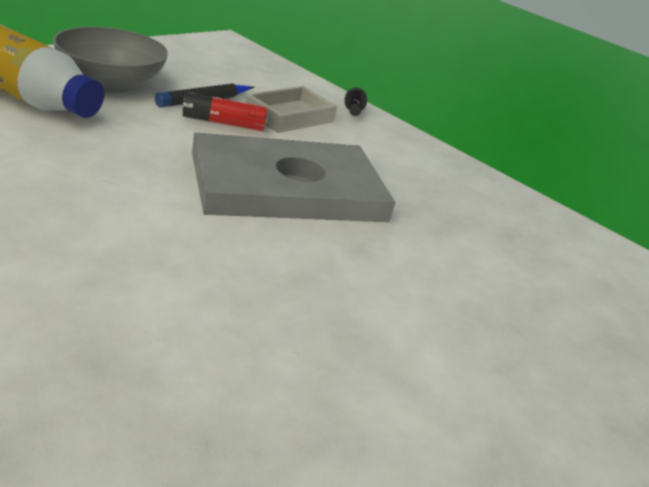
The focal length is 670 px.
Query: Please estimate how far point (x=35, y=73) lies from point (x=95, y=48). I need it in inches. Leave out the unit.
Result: 5.1
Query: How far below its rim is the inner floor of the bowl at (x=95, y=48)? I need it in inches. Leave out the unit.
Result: 1.2
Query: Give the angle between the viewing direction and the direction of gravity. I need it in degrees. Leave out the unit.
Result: 58
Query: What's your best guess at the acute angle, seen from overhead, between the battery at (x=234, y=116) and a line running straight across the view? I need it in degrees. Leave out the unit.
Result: 1
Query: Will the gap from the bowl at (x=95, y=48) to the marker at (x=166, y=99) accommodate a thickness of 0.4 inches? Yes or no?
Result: yes
